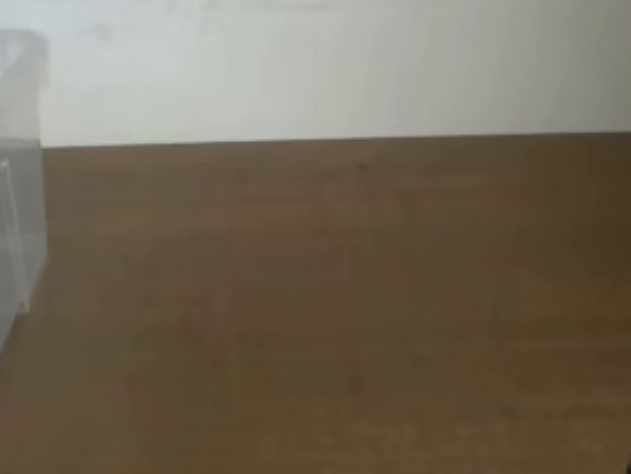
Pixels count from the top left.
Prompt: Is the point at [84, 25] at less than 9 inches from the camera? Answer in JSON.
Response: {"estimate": false}

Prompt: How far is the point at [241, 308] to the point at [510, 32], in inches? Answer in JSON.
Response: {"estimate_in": 13}

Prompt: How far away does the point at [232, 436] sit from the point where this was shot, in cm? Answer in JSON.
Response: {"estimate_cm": 33}

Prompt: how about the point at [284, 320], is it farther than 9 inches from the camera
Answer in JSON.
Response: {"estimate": true}

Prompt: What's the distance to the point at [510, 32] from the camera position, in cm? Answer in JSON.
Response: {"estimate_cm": 59}

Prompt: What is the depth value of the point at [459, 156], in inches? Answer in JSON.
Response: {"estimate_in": 23}

